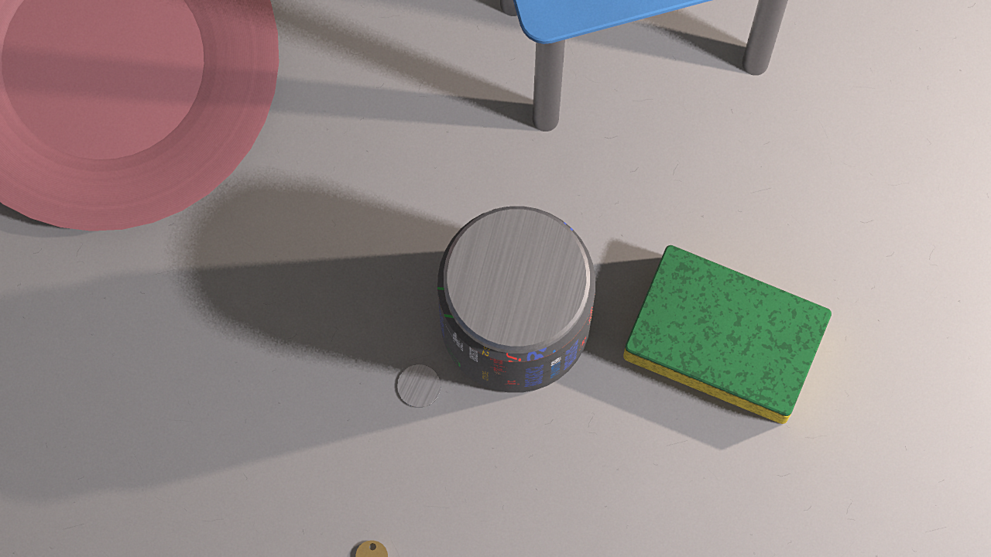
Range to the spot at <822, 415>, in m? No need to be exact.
Its depth is about 2.4 meters.
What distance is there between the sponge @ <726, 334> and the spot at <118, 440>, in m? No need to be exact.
I'd say 0.3 meters.
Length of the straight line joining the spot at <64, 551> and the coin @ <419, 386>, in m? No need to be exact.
Roughly 0.2 meters.
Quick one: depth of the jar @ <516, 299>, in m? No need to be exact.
Maybe 2.2 meters.
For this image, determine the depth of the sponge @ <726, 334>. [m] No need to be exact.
2.4 meters.
